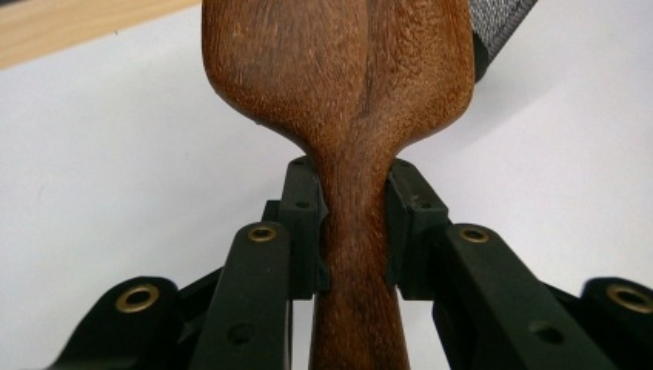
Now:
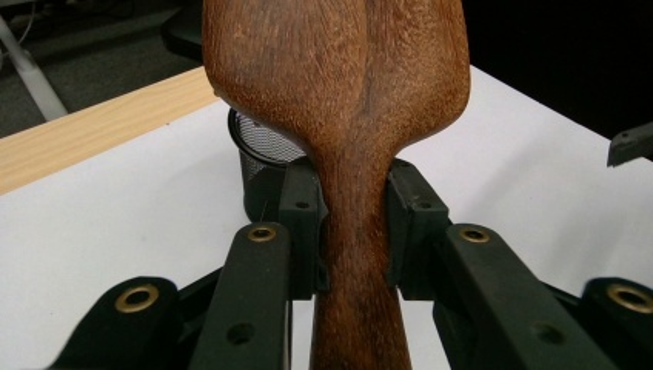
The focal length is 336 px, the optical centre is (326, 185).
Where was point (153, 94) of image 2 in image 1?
out of view
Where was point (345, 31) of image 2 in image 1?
moved
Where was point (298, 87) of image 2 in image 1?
moved
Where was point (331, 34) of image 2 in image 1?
moved
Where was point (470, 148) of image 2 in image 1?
[627, 31]
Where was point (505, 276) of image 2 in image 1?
on the gripper
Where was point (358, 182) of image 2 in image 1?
moved
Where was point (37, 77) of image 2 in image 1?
out of view
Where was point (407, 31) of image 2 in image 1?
moved
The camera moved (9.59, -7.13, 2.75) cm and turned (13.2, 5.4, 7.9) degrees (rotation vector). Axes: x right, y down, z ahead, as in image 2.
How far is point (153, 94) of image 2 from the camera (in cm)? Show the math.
In image 1: out of view, so can't triangulate
Depth ≈ 40.4 cm
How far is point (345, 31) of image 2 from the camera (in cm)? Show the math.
In image 1: it moved, so can't triangulate
Depth ≈ 10.0 cm
